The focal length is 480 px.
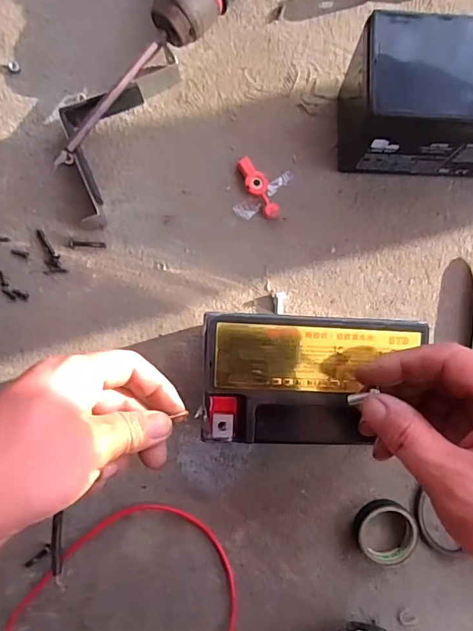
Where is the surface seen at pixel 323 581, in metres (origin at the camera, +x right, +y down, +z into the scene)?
(0.074, 0.225, 0.368)

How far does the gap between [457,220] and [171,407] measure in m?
0.28

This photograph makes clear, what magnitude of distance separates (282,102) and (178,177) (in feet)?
0.32

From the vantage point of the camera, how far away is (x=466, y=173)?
0.39 meters

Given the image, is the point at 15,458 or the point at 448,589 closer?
the point at 15,458

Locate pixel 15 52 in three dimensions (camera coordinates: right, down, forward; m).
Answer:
(-0.154, -0.182, 0.396)

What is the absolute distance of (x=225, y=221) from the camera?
391 millimetres

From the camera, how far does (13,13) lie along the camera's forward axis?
0.40 meters

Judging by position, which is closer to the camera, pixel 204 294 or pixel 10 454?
pixel 10 454

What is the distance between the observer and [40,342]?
385 millimetres

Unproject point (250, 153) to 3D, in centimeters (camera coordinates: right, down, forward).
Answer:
(1.4, -12.1, 39.4)

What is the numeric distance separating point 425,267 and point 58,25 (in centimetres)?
32.7

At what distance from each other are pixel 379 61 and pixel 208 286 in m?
0.19

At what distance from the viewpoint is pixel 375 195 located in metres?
0.39

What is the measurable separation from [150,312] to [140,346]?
28 millimetres

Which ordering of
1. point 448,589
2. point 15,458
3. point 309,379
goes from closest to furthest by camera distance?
point 15,458 → point 309,379 → point 448,589

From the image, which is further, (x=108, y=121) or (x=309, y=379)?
(x=108, y=121)

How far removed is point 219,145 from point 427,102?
15.5cm

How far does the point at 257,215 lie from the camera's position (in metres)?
0.39

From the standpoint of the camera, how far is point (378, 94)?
0.31m

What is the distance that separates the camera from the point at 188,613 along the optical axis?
0.36 m

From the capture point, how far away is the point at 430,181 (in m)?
0.40

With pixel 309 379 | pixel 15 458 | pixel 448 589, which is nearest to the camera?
pixel 15 458
